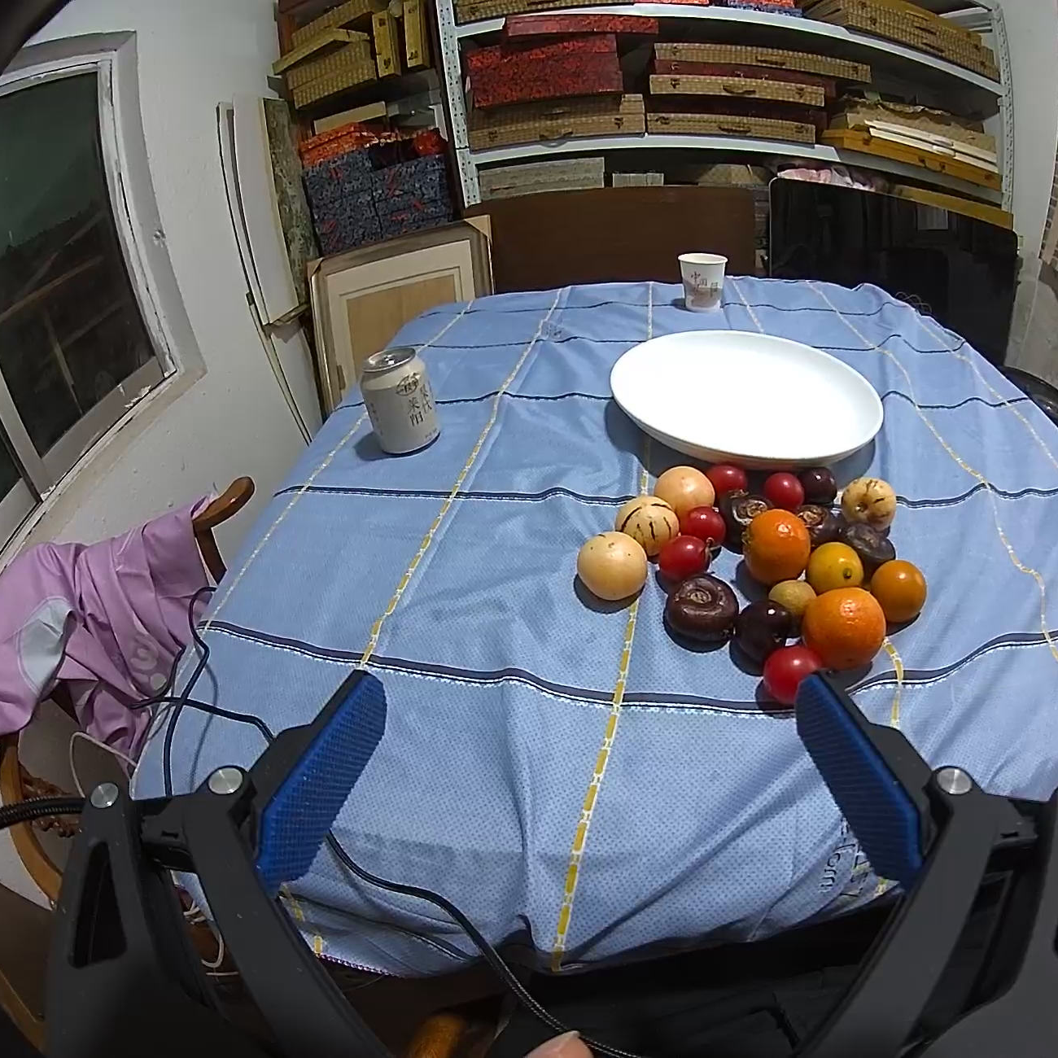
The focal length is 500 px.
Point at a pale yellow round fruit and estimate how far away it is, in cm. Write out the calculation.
Location: (612, 560)
Edge pixels: (581, 581), (643, 550)
Span in pixels = √((643 - 581)² + (581 - 550)²) = 69 px
Physical span ≈ 4.1 cm
Depth = focal length · physical span / span in pixels = 500 · 4.1 / 69 = 29.7 cm
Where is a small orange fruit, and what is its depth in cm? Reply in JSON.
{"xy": [842, 626], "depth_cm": 22.8}
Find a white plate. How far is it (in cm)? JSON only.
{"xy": [743, 398], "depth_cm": 46.6}
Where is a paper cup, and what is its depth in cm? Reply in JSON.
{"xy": [702, 269], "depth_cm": 64.0}
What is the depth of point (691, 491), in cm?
33.7
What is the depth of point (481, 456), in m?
0.44
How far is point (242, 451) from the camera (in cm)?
124.0
